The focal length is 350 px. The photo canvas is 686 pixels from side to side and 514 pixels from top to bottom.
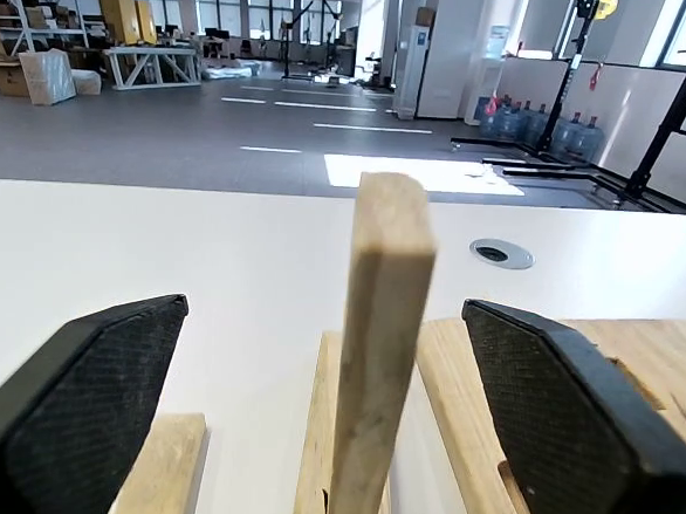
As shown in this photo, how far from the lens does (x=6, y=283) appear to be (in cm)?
25.2

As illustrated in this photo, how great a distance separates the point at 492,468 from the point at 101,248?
0.328m

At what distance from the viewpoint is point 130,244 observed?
316mm

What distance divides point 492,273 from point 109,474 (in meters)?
0.316

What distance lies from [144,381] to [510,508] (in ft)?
0.451

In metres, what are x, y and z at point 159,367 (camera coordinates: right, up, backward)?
(-0.043, -0.026, -0.080)

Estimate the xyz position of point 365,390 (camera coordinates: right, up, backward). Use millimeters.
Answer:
(4, -23, -60)

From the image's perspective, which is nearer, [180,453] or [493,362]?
[493,362]

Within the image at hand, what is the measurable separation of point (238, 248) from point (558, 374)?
0.296 meters

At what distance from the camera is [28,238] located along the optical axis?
30.9 cm

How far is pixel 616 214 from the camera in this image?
1.573ft

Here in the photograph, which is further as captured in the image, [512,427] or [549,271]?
[549,271]

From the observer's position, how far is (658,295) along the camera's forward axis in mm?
313

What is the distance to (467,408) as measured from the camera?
167 millimetres

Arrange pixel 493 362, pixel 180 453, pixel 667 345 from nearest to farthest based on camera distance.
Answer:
pixel 493 362
pixel 180 453
pixel 667 345

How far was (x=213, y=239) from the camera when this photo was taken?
335 mm

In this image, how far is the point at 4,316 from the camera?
0.224 metres

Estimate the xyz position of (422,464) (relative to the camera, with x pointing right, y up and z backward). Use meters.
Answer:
(0.037, -0.097, -0.162)

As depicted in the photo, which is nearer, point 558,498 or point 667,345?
point 558,498

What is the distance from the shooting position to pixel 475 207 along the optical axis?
0.462 m

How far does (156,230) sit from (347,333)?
339 millimetres

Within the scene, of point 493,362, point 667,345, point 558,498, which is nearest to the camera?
point 558,498

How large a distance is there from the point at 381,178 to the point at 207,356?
0.600 feet
